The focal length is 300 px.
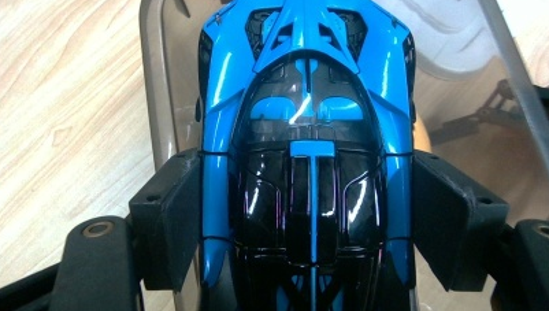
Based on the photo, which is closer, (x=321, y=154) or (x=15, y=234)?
(x=321, y=154)

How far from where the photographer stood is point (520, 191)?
0.250 m

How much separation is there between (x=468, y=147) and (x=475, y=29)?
0.389 feet

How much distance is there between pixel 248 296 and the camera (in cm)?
7.4

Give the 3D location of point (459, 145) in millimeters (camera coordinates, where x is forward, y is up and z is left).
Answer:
(257, 8, -161)

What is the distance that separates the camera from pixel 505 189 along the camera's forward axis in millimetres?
251

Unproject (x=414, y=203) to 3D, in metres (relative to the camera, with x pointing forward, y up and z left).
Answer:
(0.081, -0.013, -0.038)

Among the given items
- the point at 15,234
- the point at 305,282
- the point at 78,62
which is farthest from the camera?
the point at 78,62

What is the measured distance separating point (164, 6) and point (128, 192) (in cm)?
16.2

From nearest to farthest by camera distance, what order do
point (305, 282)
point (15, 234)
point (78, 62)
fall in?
1. point (305, 282)
2. point (15, 234)
3. point (78, 62)

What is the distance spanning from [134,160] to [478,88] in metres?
0.311

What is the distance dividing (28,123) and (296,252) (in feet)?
0.940

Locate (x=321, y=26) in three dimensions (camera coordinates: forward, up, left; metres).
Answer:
(0.081, 0.035, -0.013)

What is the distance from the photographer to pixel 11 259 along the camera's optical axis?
0.230 meters

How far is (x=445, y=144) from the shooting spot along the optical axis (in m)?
0.257

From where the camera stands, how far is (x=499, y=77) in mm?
271

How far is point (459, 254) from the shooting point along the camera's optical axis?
66 mm

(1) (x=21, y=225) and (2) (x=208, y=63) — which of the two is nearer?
(2) (x=208, y=63)

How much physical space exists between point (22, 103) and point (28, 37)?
64mm

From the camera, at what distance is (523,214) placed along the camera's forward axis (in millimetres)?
246

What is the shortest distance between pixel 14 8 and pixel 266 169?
0.340 metres

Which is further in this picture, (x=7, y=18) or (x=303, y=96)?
(x=7, y=18)

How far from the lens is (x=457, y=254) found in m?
0.066
